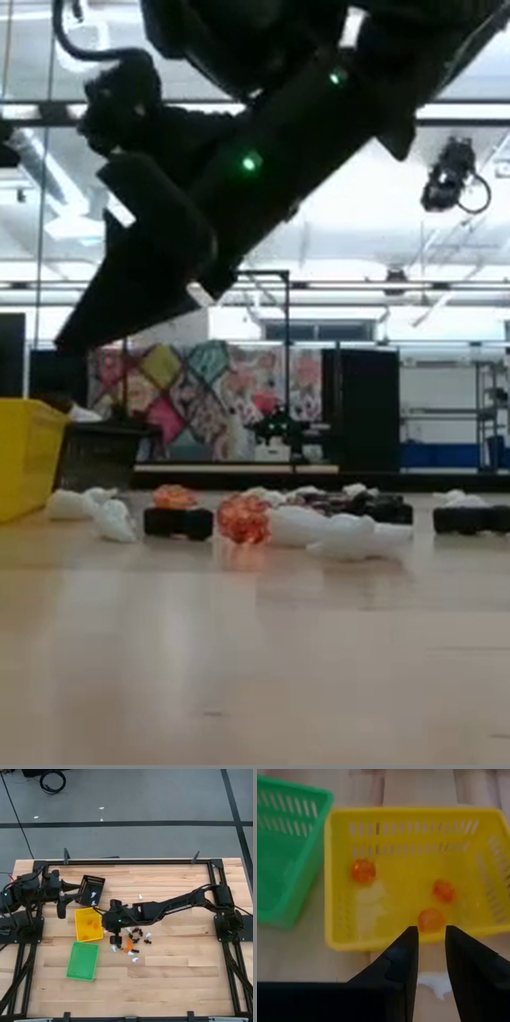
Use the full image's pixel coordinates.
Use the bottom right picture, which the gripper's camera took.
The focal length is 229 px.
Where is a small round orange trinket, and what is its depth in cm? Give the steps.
Pixel: (429, 925)
Opposite edges: (418, 920), (444, 920)
Size in pixels = 444 − 418 = 26 px
True size ≈ 2.4 cm
Depth = focal length × true size / size in pixels = 229 × 2.4 / 26 = 21.1 cm
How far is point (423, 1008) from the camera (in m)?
0.175
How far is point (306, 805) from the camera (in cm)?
19.2
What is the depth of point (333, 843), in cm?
16.8
